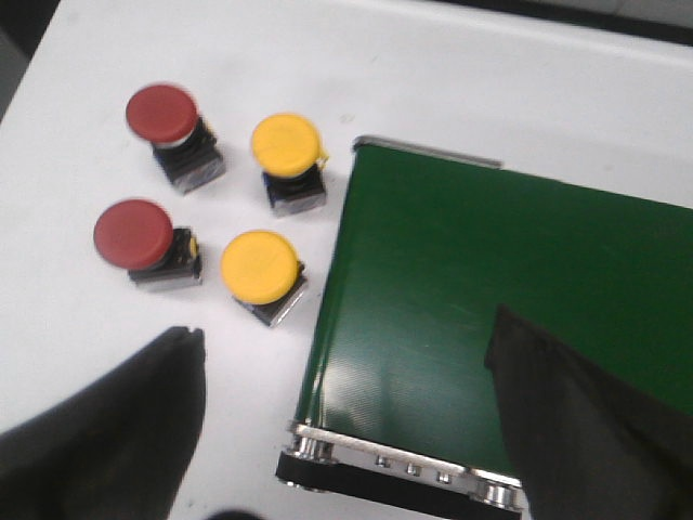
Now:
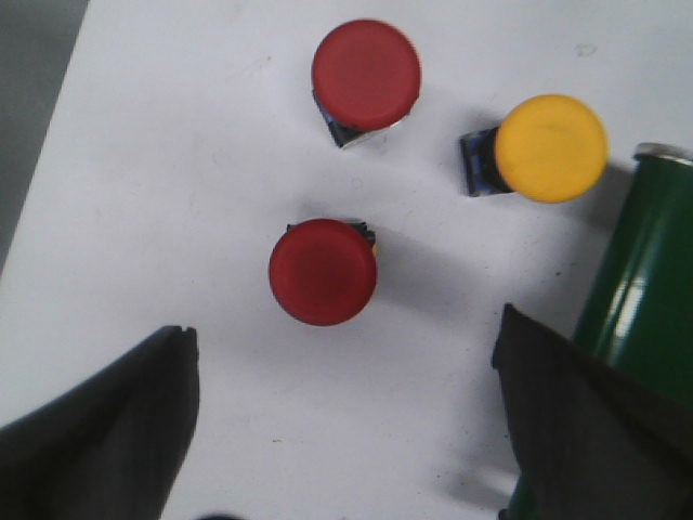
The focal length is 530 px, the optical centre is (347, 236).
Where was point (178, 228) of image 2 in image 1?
[55, 265]
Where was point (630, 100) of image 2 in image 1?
hidden
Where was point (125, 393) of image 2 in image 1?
on the gripper
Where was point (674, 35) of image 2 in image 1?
[404, 102]
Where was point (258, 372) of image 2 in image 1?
hidden
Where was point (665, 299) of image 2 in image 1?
[374, 225]
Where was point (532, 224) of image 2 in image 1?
[327, 231]
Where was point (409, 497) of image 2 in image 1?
[250, 471]
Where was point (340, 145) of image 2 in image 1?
[174, 185]
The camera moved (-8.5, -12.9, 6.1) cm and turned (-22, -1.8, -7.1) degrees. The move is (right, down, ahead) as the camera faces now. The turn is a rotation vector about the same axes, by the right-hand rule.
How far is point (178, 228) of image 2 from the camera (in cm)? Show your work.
Match in image 1: (55, 265)
Lens distortion: small
With the camera's turn undone = (55, 265) rotated by (22, 1.8, 7.1) degrees = (69, 18)
Parallax in y = 18 - 228 = -210 px
Pixels from centre = 18 - 236 = -218 px
Depth = (focal length * move down - pixels from centre * move ahead) / parallax = (530 * (-12.9) - (-218) * 6.1) / (-210) = (-6837 - (-1329.8)) / (-210) = -5507.2 / (-210) = 26.2 cm
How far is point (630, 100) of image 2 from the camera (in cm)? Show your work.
Match in image 1: hidden, so can't triangulate
Depth by eye ~ 25.8 cm
